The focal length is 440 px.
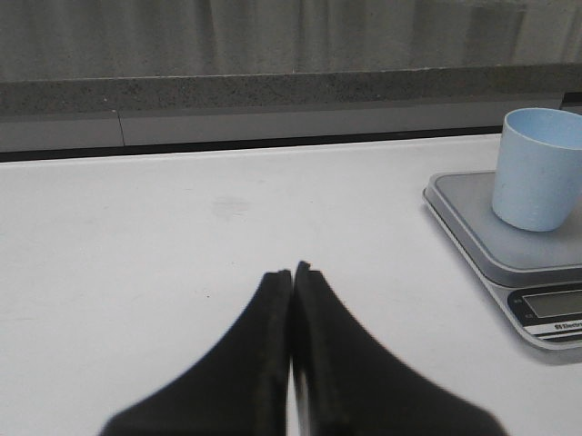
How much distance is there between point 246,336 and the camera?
8.5 cm

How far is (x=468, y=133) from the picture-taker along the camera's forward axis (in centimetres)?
62.1

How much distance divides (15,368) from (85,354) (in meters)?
0.04

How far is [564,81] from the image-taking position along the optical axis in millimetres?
585

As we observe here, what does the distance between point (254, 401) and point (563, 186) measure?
0.35m

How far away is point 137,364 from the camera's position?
29.9 cm

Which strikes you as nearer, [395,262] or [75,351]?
[75,351]

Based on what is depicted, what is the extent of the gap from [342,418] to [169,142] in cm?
53.7

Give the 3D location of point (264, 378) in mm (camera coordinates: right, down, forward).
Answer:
(-4, 28, 69)

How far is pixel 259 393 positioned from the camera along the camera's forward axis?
0.07m

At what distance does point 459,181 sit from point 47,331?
375 mm

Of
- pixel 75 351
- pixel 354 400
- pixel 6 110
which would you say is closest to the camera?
pixel 354 400

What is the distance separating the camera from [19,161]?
537 mm

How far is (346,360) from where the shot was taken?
0.07 meters

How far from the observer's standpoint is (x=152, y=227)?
42.7cm

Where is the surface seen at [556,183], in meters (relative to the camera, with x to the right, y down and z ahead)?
(0.198, -0.010, 0.336)

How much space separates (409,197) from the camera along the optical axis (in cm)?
47.9

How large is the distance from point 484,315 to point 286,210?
0.20m

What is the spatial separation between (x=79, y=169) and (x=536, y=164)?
0.46 m

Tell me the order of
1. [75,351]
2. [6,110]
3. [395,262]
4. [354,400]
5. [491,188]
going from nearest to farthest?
1. [354,400]
2. [75,351]
3. [395,262]
4. [491,188]
5. [6,110]

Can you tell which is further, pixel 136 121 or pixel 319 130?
pixel 319 130

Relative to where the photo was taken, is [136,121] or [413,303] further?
[136,121]

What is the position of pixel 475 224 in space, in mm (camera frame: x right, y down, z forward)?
(154, 23, 376)
